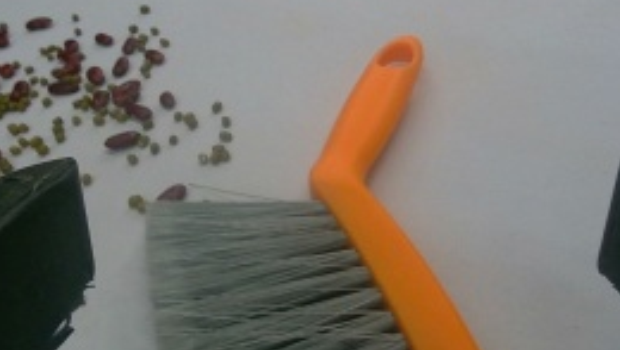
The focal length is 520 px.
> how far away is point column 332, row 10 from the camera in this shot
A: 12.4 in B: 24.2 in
A
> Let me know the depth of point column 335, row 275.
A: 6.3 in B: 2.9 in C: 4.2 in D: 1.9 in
A
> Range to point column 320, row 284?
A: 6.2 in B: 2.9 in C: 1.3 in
A
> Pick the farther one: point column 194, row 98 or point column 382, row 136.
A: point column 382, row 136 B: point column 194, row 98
B
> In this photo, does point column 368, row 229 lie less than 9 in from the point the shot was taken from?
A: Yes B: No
A
